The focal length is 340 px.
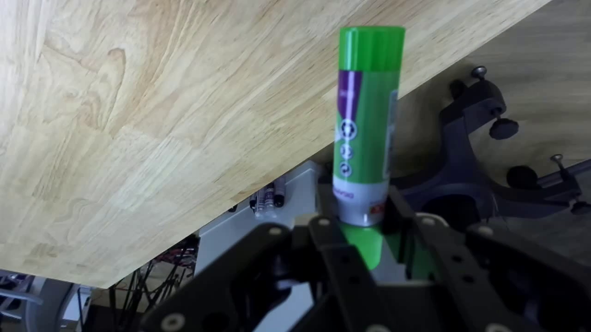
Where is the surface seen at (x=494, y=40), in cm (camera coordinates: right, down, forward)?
(66.0, -42.6, 113.6)

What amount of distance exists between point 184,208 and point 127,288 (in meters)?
2.810

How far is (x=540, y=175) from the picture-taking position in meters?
1.731

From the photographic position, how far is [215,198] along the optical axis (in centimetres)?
58.2

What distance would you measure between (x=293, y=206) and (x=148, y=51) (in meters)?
1.392

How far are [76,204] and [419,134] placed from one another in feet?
4.301

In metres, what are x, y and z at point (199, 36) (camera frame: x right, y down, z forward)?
(-0.096, -0.128, 0.331)

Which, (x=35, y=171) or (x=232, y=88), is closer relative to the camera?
(x=232, y=88)

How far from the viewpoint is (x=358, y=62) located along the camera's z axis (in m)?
0.130

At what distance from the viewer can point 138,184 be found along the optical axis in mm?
548

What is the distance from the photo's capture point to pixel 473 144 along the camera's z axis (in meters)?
1.541

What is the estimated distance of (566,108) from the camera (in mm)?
1370

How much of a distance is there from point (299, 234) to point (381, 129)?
0.054 m

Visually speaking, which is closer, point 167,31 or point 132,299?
point 167,31

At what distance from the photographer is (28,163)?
500mm

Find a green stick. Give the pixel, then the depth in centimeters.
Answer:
(367, 124), 13.8 centimeters

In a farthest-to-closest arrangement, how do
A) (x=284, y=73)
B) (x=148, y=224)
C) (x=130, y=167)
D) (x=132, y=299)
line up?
(x=132, y=299) → (x=148, y=224) → (x=130, y=167) → (x=284, y=73)

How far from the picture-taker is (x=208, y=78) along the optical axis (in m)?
0.372
